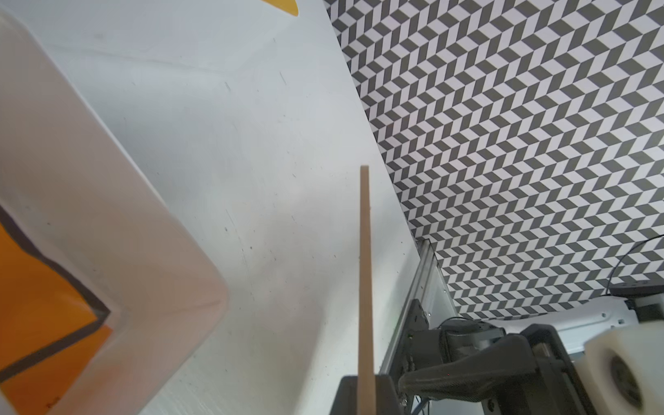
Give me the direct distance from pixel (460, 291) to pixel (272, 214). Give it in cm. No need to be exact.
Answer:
61 centimeters.
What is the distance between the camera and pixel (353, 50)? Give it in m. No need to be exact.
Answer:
0.62 meters.
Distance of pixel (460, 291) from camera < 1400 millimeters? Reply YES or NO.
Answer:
YES.
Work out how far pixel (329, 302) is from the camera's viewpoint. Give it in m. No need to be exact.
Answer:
0.34 meters.
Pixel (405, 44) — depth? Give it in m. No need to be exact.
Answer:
0.57 meters.
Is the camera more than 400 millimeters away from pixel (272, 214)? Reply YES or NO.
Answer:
NO.
